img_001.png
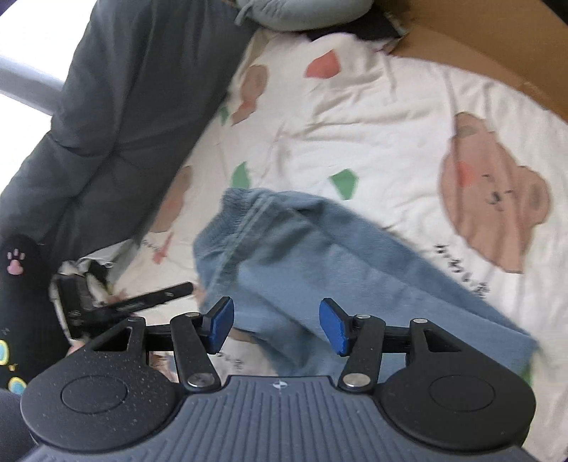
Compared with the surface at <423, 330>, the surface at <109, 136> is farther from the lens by 41 cm.
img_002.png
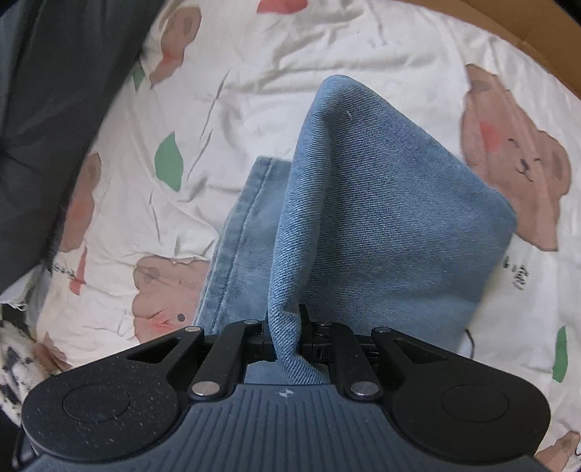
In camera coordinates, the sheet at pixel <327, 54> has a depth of 26 cm.
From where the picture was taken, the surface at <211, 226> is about 30 cm away.
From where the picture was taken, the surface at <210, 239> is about 30 cm away.
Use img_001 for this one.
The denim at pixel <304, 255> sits 38 cm from the camera.
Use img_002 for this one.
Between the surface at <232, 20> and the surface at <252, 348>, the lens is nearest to the surface at <252, 348>.
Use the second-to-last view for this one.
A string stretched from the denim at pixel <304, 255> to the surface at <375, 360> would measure 31 cm.
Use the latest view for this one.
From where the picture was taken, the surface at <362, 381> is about 6 cm away.
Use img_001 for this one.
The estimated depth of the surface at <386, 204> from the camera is 35 cm.
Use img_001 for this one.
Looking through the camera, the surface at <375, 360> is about 6 cm away.
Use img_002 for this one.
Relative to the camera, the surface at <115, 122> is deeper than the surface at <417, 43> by 11 cm.
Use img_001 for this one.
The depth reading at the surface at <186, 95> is 50 cm.
